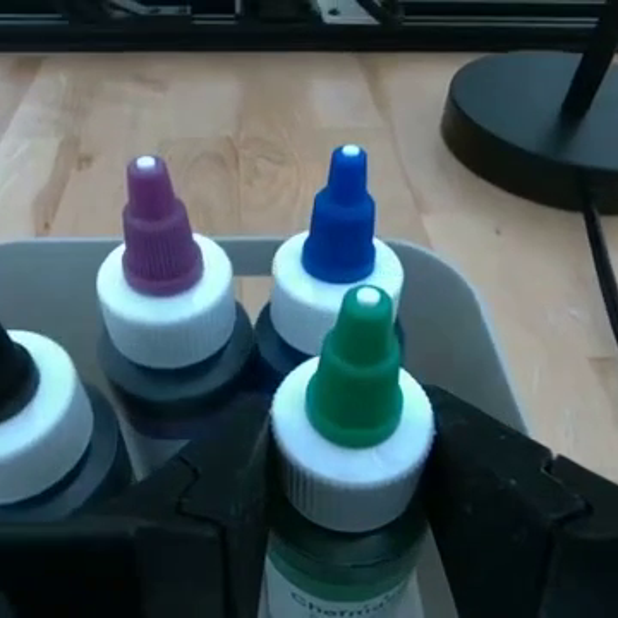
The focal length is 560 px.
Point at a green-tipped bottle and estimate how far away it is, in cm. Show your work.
Location: (352, 436)
Opposite edges: (280, 450), (426, 454)
Span in pixels = sqrt((426 - 280)^2 + (454 - 450)^2) = 146 px
True span: about 2.2 cm
Depth = focal length * true span / span in pixels = 560 * 2.2 / 146 = 8.4 cm
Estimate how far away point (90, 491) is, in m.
0.10
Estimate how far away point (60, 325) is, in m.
0.15
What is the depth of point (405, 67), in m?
0.41
